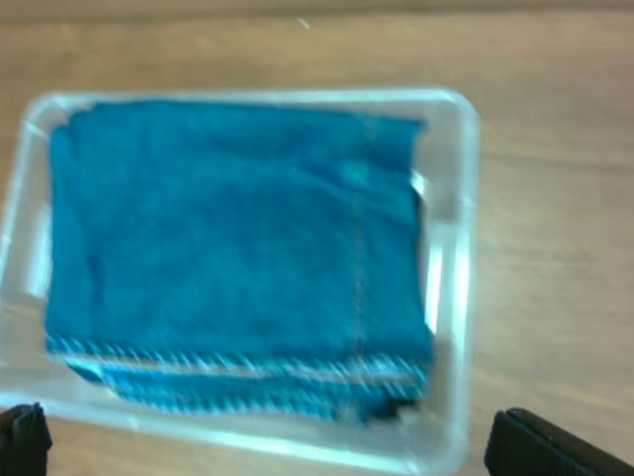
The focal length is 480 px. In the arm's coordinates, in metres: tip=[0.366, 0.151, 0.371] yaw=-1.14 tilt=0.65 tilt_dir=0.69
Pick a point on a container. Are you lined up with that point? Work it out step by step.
Container: pixel (456, 264)
Going straight down, the gripper lands at: (336, 379)
Gap right in the picture: about 0.086 m
Gap up in the picture: about 0.082 m
Picture right, in the arm's axes = (cos(yaw), sin(yaw)) = (cos(-1.14), sin(-1.14)) = (0.418, -0.909)
Picture up, in the arm's axes = (-sin(yaw), cos(yaw)) = (0.909, 0.418)
Move = gap right * picture right + gap up * picture up = 0.086 * (0.418, -0.909) + 0.082 * (0.909, 0.418) = (0.110, -0.044) m
Goal = tip + move = (0.366, 0.151) + (0.110, -0.044) = (0.476, 0.107) m
Length of the move = sqrt(0.110^2 + (-0.044)^2) = 0.118 m
Lined up (within 0.02 m)? 0.118 >= 0.02, so no
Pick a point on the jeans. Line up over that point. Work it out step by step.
Jeans: pixel (235, 235)
Going straight down, the gripper lands at: (336, 379)
Gap right in the picture: about -0.077 m
Gap up in the picture: about 0.112 m
Picture right, in the arm's axes = (cos(yaw), sin(yaw)) = (cos(-1.14), sin(-1.14)) = (0.418, -0.909)
Picture up, in the arm's axes = (-sin(yaw), cos(yaw)) = (0.909, 0.418)
Move = gap right * picture right + gap up * picture up = -0.077 * (0.418, -0.909) + 0.112 * (0.909, 0.418) = (0.070, 0.117) m
Goal = tip + move = (0.366, 0.151) + (0.070, 0.117) = (0.436, 0.268) m
Length of the move = sqrt(0.070^2 + 0.117^2) = 0.136 m
Lined up to begin with (within 0.02 m)? 0.136 >= 0.02, so no
